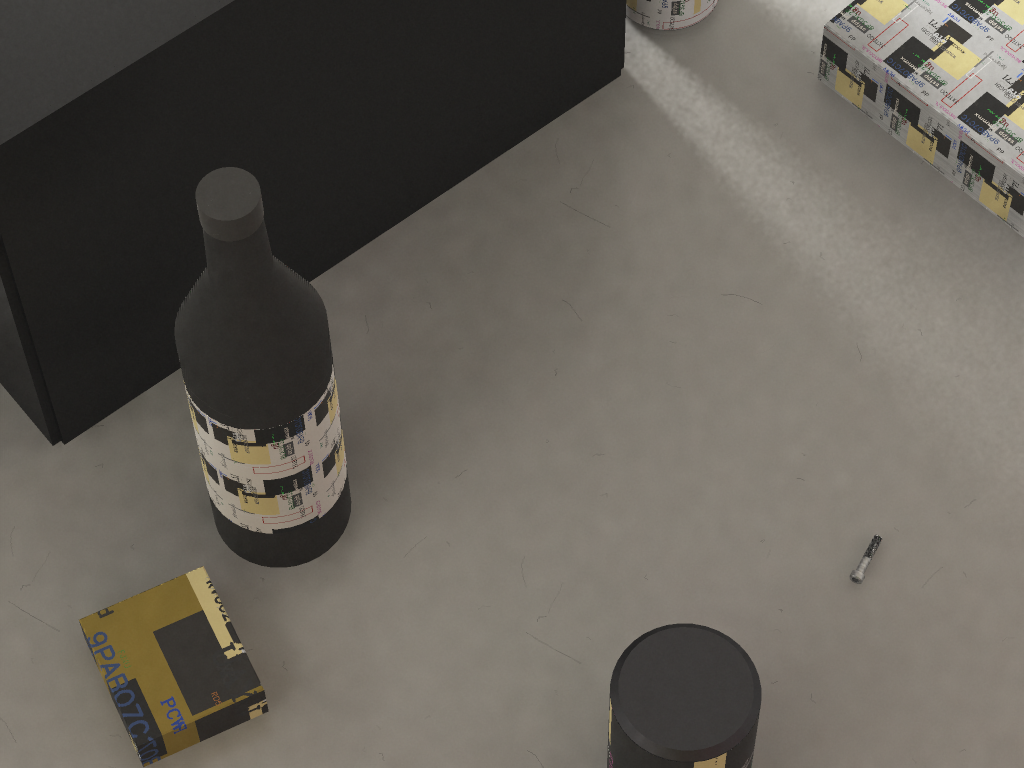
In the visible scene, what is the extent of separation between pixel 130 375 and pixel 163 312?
0.047 m

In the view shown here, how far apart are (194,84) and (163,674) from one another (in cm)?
30.8

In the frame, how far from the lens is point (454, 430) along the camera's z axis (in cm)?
157.8

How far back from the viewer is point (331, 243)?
1616 mm

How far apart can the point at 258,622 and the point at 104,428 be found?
152 millimetres

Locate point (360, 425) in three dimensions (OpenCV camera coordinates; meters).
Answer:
(-0.085, 0.023, 1.581)

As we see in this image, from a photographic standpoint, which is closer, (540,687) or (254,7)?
(254,7)

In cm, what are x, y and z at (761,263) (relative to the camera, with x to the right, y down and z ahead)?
(14.4, -7.0, 163.3)

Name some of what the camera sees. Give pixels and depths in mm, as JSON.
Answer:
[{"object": "can", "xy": [683, 701], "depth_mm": 1371}, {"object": "bottle", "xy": [261, 387], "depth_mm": 1375}]

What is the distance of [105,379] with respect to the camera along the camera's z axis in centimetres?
155.7

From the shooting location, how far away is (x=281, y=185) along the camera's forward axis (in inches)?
60.51

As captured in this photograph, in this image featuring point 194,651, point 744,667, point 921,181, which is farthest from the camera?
point 921,181

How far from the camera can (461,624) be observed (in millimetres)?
1516

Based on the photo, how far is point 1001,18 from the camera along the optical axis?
1655 mm

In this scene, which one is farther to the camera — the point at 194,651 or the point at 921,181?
the point at 921,181

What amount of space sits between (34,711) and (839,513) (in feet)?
1.468

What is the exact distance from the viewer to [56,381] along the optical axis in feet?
5.003

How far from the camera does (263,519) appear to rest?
1488mm
